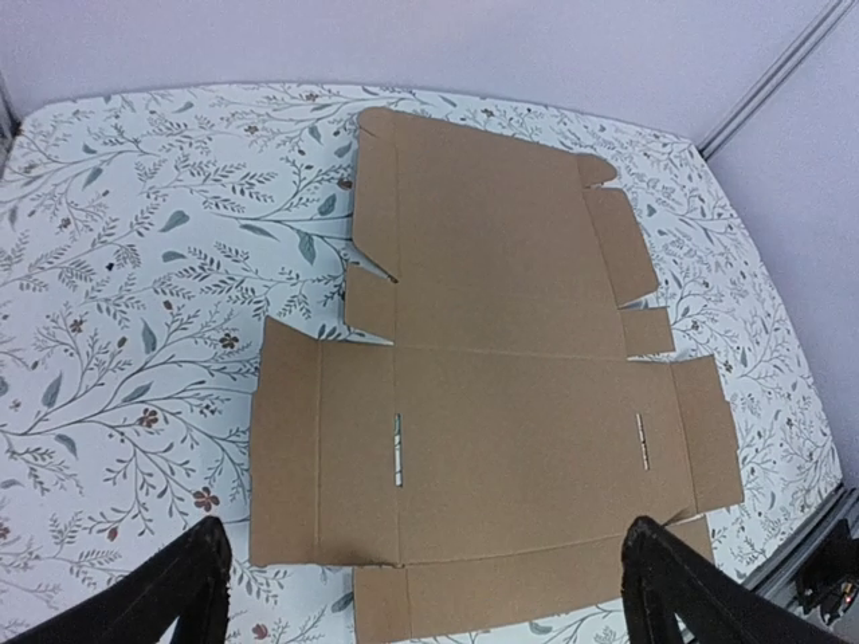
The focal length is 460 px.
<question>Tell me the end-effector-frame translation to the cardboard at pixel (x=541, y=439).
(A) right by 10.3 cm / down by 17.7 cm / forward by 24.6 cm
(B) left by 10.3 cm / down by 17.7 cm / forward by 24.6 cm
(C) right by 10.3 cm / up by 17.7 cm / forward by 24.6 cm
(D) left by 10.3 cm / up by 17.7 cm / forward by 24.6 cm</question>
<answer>A</answer>
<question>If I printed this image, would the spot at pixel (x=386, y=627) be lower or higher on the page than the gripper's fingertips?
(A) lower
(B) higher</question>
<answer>A</answer>
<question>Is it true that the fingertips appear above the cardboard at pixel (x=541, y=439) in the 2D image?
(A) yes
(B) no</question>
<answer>B</answer>
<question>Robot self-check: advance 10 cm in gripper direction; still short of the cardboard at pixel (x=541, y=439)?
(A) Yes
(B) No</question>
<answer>A</answer>
